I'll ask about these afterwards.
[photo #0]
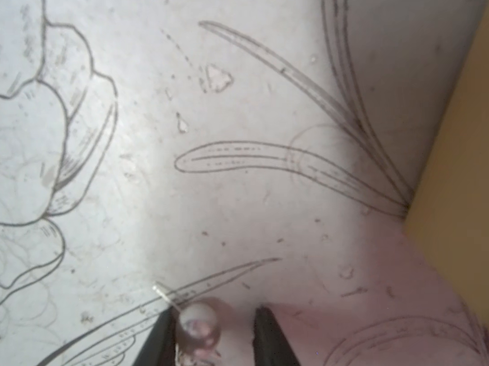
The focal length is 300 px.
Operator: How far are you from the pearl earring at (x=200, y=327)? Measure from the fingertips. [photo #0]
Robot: 0.005 metres
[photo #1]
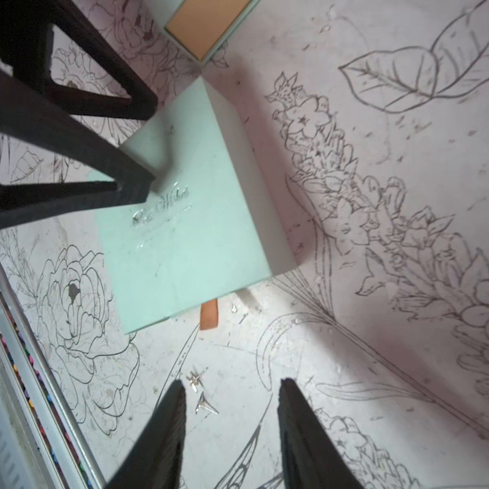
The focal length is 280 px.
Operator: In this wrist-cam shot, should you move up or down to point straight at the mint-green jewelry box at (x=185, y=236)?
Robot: up
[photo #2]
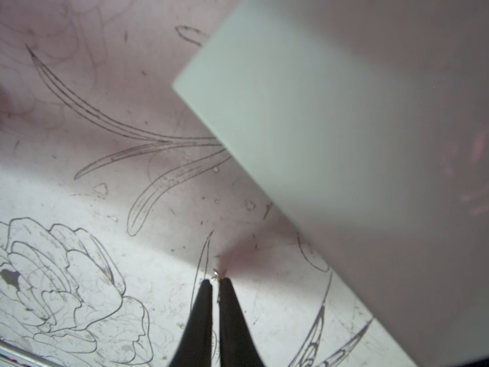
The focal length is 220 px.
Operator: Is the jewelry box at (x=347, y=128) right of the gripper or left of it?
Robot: right
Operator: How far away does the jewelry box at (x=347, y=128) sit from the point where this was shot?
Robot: 0.038 metres
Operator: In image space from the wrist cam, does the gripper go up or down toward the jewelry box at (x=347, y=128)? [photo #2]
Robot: up
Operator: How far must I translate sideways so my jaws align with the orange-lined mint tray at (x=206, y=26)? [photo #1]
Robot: left by 0.014 metres
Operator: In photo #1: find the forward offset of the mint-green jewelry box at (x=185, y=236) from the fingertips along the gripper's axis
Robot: 0.053 metres
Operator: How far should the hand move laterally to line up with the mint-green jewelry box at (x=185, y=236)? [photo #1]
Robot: left by 0.022 metres
